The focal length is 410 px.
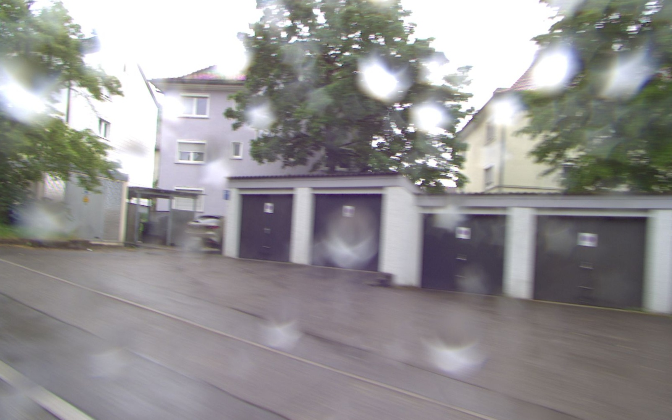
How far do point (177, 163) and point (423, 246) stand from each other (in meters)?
18.3

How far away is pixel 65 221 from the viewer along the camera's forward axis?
14.8m

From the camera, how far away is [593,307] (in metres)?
10.0

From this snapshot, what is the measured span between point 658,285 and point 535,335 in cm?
498

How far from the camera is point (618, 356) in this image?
5.65 m

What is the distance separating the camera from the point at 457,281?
1170cm

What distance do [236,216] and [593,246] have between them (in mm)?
10473

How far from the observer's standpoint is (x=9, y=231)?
10.8m

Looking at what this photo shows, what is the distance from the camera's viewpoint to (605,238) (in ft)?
33.1

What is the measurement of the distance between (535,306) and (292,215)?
7.35 m

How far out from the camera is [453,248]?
11872 mm

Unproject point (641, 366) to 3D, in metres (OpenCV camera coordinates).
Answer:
(3.86, 1.91, 5.18)

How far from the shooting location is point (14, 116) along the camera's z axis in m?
10.6

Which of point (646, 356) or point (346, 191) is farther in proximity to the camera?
point (346, 191)

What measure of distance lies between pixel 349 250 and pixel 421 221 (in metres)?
2.28

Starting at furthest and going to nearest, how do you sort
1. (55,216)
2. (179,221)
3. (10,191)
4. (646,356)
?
(179,221) → (55,216) → (10,191) → (646,356)

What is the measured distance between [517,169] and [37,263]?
21972 mm

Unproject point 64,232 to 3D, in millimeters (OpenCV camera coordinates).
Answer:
(-7976, 627, 12030)

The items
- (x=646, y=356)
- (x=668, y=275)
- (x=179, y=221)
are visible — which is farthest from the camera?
(x=179, y=221)

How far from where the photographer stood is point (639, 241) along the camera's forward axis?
977cm

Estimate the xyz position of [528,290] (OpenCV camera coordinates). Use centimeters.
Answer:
(493, 197, 1058)

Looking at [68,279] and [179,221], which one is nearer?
[68,279]

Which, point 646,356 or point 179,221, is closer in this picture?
point 646,356
